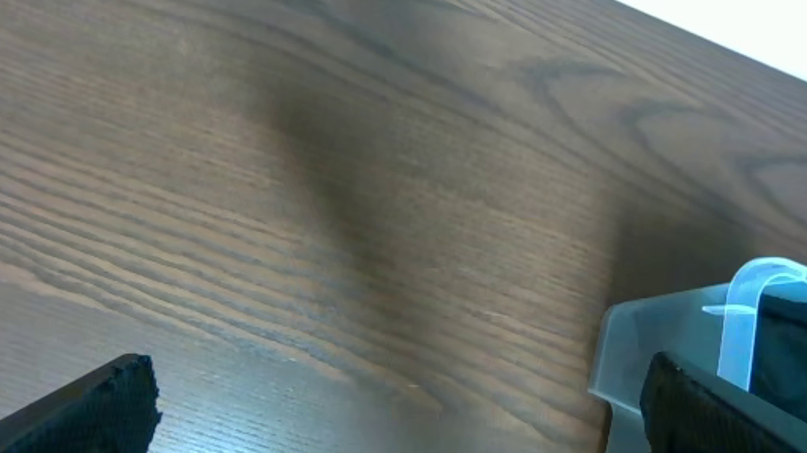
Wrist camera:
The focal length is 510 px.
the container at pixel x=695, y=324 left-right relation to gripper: right
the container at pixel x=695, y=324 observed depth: 0.267 m
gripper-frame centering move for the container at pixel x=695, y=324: 0.161 m right and 0.104 m down
